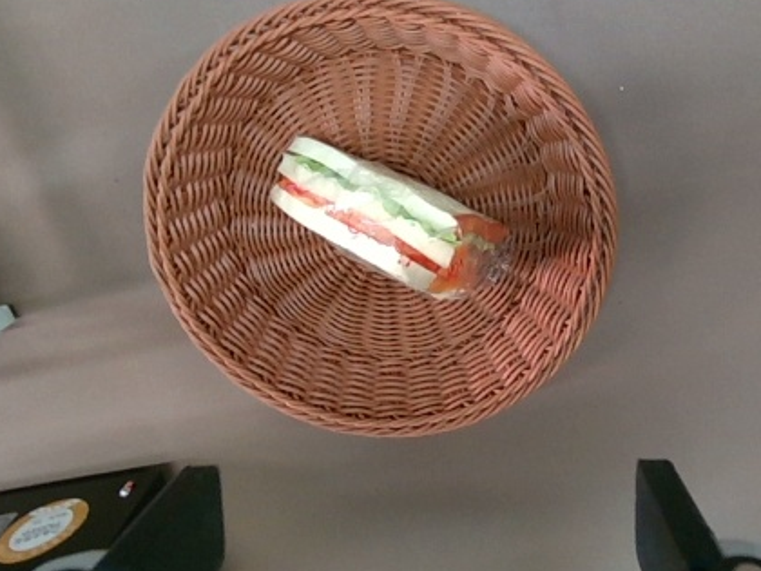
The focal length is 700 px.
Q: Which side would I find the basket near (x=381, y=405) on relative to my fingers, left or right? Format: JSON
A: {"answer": "left"}
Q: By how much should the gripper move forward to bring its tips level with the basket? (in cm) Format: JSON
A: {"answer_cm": 31.1}
